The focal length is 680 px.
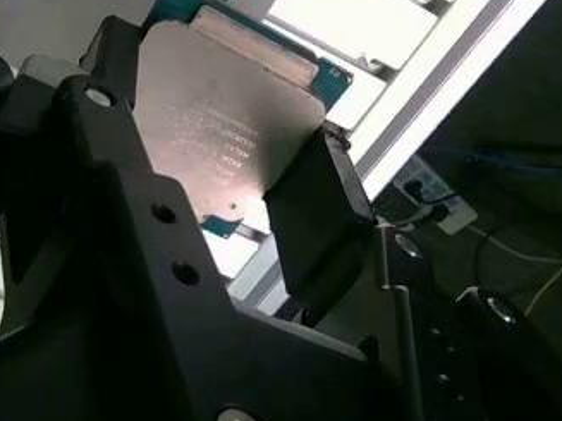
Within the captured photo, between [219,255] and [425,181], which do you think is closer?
[219,255]

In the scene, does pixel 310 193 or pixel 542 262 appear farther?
pixel 542 262

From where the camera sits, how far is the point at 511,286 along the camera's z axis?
1.629 metres

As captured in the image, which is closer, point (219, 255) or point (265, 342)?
point (265, 342)

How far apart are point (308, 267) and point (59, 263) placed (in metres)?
0.058

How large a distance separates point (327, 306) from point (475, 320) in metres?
0.024

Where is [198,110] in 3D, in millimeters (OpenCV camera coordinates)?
(-17, -21, 141)

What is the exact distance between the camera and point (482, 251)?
1559mm

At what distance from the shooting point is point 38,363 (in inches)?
2.69

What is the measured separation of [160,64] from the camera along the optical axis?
13.3 cm

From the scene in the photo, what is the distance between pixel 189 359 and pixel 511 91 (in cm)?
131.8

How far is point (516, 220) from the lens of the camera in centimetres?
148.6

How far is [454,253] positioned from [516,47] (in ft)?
1.616

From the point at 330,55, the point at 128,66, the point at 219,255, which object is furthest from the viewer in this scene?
the point at 219,255

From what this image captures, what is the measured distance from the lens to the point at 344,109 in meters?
0.351

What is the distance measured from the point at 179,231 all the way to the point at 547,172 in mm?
1408

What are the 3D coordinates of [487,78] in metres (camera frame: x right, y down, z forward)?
(0.366, -0.240, 1.271)

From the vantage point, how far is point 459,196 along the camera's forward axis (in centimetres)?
142.7

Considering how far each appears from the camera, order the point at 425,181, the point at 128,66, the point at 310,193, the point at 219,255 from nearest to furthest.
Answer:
the point at 128,66
the point at 310,193
the point at 219,255
the point at 425,181

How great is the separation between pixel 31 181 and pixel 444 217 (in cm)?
139.9

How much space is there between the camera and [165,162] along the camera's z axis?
0.148 metres

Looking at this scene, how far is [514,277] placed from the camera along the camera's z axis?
161.0 cm

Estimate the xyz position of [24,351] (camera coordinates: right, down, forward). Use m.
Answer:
(-0.026, 0.015, 0.069)
